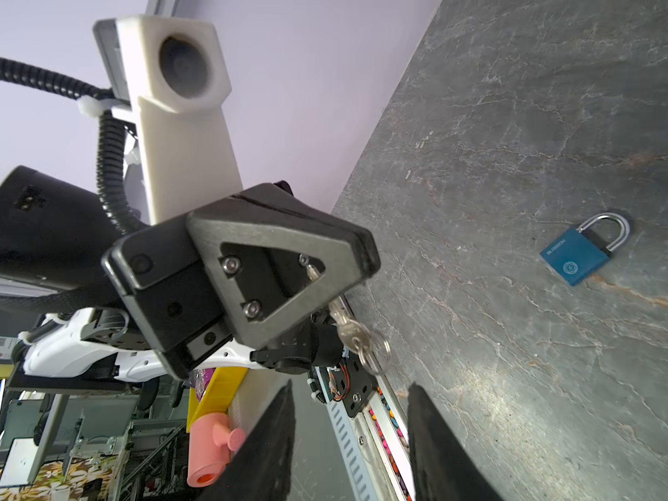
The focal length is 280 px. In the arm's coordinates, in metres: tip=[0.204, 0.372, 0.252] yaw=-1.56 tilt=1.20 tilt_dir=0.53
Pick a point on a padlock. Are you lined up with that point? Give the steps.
Padlock: at (572, 254)
Going straight down, the gripper lands at: (580, 395)
Gap right in the picture ≈ 0.031 m, after correcting for the viewing angle (in raw pixels, the point is left of the landing spot)
Gap up in the picture ≈ 0.104 m
Picture right, in the arm's axes = (cos(yaw), sin(yaw)) = (cos(-1.56), sin(-1.56)) = (0.011, -1.000)
Picture up, in the arm's axes = (-sin(yaw), cos(yaw)) = (1.000, 0.011)
Move = gap right · picture right + gap up · picture up = 0.031 · (0.011, -1.000) + 0.104 · (1.000, 0.011) = (0.104, -0.030) m
Goal = tip + move = (0.204, 0.372) + (0.104, -0.030) = (0.308, 0.342) m
Distance to move = √(0.104² + (-0.030)²) = 0.108 m
Lined up (within 0.02 m)? 0.108 ≥ 0.02, so no
